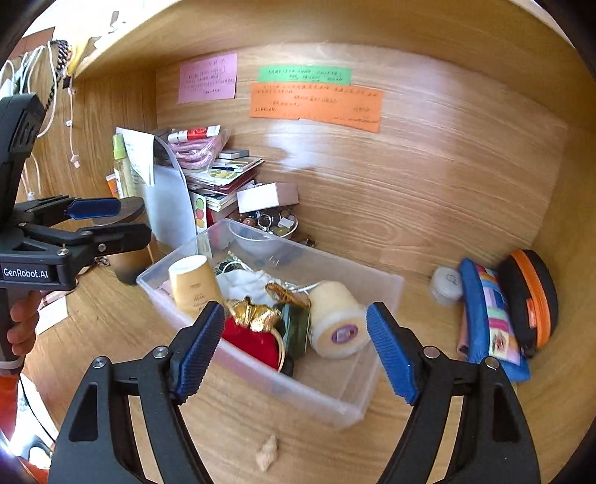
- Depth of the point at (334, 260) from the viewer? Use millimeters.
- 265 mm
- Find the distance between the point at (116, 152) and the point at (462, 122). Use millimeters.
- 532 mm
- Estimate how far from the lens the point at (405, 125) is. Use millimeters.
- 256 mm
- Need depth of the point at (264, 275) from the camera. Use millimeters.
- 270 mm
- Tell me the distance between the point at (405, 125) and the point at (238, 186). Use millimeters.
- 260 mm
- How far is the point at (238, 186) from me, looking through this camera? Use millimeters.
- 337 mm
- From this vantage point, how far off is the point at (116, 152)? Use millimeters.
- 278 mm
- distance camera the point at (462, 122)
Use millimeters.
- 214 mm
